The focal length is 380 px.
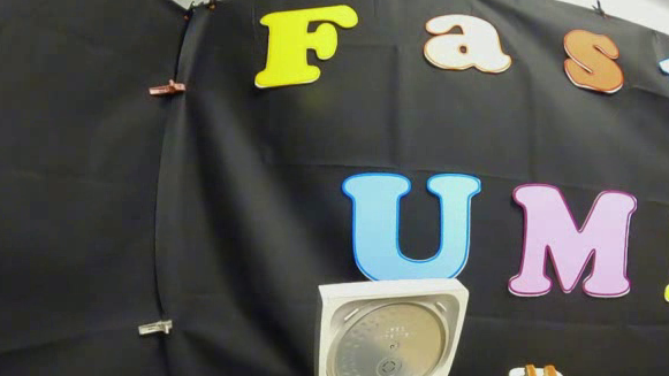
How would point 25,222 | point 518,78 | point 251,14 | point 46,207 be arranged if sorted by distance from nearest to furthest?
point 25,222, point 46,207, point 518,78, point 251,14

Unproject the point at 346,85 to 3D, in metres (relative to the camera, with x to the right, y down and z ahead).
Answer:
(0.031, -0.316, 0.958)

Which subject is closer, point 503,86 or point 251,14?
point 503,86

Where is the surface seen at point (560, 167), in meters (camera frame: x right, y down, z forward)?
(0.571, -0.094, 0.822)

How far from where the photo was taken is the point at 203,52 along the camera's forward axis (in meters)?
1.055

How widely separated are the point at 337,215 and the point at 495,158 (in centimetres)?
42.9

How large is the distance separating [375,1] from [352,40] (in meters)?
0.191

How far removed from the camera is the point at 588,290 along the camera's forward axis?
0.745 meters

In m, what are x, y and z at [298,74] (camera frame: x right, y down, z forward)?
(-0.095, -0.366, 0.984)

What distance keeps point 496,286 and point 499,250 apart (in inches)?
4.01

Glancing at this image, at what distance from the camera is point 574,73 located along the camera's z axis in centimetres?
85.7

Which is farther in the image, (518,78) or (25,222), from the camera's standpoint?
(518,78)

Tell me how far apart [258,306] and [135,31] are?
966 mm

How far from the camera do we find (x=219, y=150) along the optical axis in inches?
38.46

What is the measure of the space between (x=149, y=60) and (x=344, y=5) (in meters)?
0.592

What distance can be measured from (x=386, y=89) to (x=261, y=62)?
0.366 meters

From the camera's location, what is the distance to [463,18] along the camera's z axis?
943mm

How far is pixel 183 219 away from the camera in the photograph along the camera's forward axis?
94.8cm

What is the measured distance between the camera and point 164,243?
90.8 cm

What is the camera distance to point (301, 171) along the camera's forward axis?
0.936 meters

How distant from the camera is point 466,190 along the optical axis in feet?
2.809

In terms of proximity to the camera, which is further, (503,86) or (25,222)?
(503,86)

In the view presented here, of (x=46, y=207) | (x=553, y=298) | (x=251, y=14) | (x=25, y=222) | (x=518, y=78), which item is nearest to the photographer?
(x=25, y=222)
